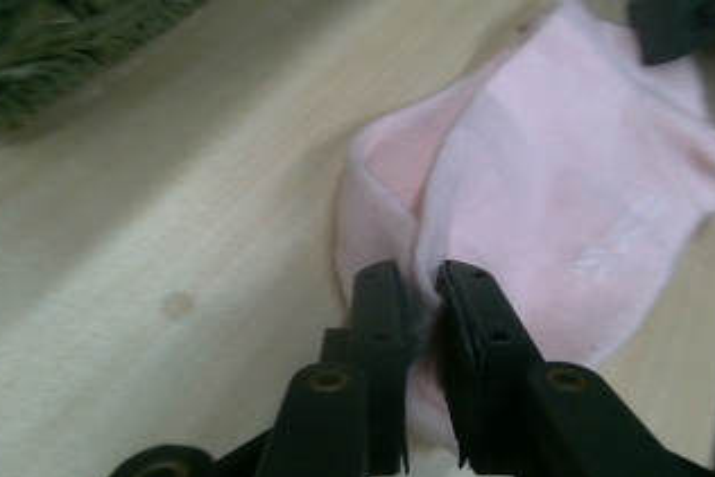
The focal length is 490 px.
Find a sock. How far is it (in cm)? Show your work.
Location: (573, 193)
Opposite edges: (455, 83), (621, 345)
Size in the image = √((621 − 455)² + (345 − 83)²) = 310 px
True size ≈ 8.7 cm
Distance from the camera = focal length × true size / size in the image = 490 × 8.7 / 310 = 13.8 cm
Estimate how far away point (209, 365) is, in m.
0.10
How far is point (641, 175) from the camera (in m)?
0.16
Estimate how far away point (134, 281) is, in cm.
10.1
